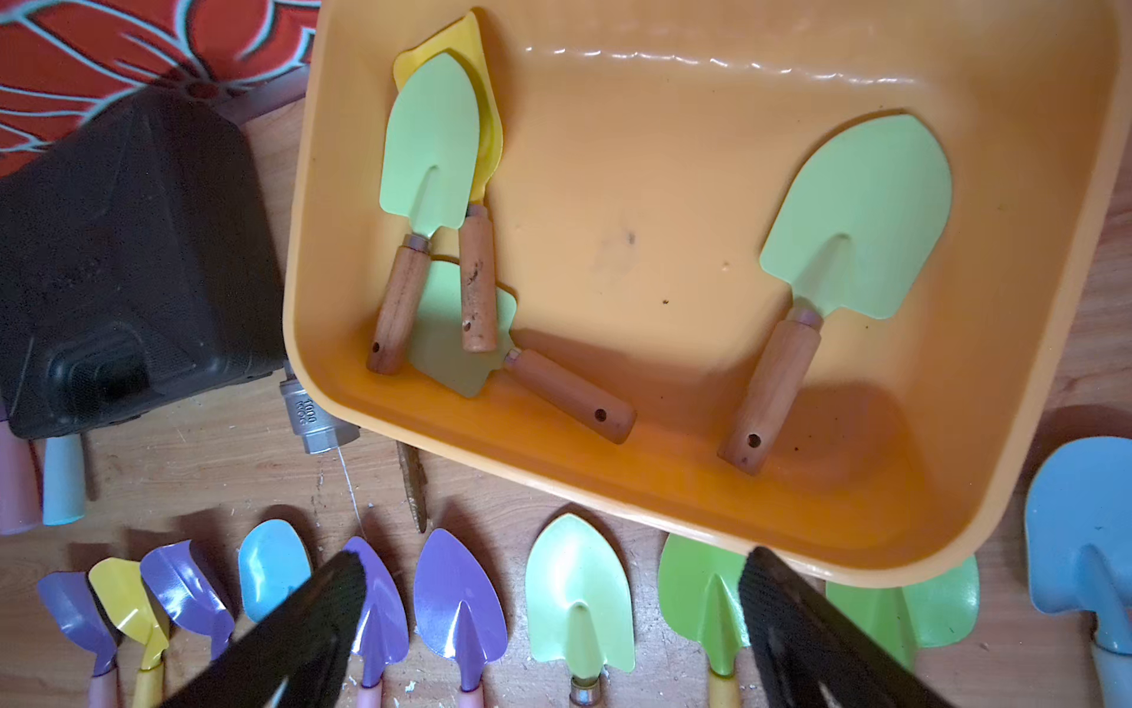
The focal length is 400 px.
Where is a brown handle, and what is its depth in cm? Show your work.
Location: (575, 396)
Edge pixels: (506, 358), (630, 428)
Span in pixels = sqrt((630 - 506)^2 + (428 - 358)^2) = 142 px
Real span ≈ 8.9 cm
Depth = focal length * real span / span in pixels = 400 * 8.9 / 142 = 25.1 cm
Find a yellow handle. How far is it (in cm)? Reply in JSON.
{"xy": [721, 684], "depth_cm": 23.7}
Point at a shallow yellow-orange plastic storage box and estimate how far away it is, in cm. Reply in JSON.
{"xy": [670, 107], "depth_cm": 23.6}
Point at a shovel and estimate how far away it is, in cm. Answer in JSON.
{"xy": [862, 215], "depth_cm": 21.4}
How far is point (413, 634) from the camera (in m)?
0.306
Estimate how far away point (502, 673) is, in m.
0.289
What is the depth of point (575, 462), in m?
0.215
